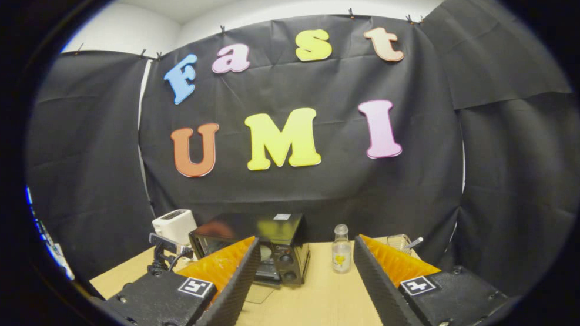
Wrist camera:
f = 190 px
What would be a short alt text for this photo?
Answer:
Gripper facing a table beneath colorful letters
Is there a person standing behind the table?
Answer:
No
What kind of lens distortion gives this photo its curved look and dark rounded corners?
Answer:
Fisheye (wide-angle) distortion
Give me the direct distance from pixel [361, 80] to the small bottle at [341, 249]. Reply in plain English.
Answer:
It's about 33.9 inches.
